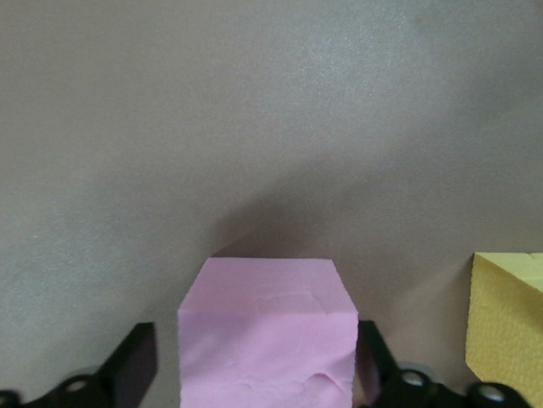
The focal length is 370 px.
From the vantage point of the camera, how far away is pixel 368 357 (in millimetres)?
130

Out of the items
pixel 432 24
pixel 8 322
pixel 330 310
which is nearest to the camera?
pixel 330 310

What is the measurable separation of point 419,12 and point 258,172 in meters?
0.105

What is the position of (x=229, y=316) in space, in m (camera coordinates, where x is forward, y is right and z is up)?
(0.131, -0.015, -0.039)

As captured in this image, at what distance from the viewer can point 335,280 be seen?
0.159 meters

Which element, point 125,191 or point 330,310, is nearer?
point 330,310

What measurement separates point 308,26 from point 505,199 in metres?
0.128

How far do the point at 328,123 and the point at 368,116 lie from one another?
19 millimetres

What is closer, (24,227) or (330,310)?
(330,310)

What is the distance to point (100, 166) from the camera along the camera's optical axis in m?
0.179

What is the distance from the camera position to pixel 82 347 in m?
0.193

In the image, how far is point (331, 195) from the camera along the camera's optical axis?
180 millimetres

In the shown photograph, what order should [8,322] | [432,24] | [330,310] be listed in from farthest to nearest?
[8,322] → [432,24] → [330,310]

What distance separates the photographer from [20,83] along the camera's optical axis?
17.3cm

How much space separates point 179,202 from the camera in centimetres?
18.1

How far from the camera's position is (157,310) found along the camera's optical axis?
19.0 cm

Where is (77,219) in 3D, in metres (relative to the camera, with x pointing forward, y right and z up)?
(0.183, -0.095, -0.007)

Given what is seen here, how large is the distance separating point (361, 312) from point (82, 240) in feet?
0.471

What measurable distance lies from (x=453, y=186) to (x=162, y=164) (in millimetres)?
142

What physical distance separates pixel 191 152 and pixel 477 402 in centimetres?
14.5

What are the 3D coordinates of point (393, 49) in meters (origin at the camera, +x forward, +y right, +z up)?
(0.170, 0.057, 0.072)

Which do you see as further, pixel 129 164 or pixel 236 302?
pixel 129 164

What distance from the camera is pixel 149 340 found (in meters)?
0.148
